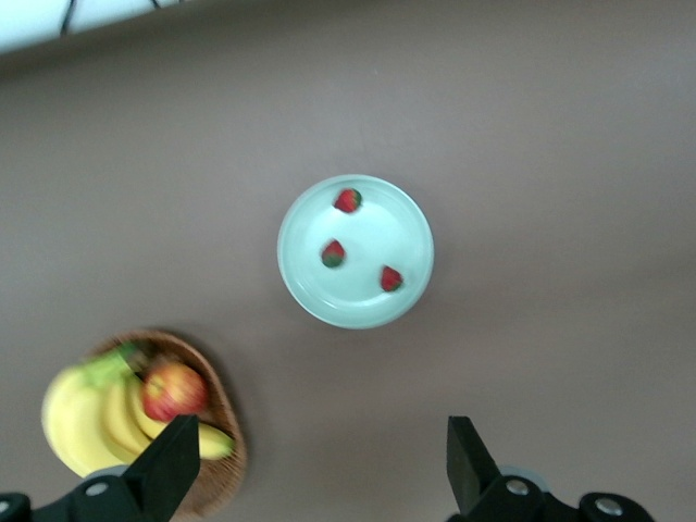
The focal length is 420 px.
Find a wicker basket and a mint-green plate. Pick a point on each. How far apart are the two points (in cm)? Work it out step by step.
Wicker basket: at (219, 481), depth ≈ 59.5 cm
Mint-green plate: at (387, 231), depth ≈ 55.9 cm
Difference in the image plane ≈ 42.4 cm
Depth difference = 59.5 - 55.9 = 3.6 cm
Straight-line distance = √(difference in the image plane² + depth difference²) = √(42.4² + 3.6²) = 42.6 cm
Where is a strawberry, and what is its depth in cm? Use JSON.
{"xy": [349, 200], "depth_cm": 54.6}
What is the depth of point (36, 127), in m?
0.542
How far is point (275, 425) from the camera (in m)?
0.599
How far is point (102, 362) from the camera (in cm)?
50.0
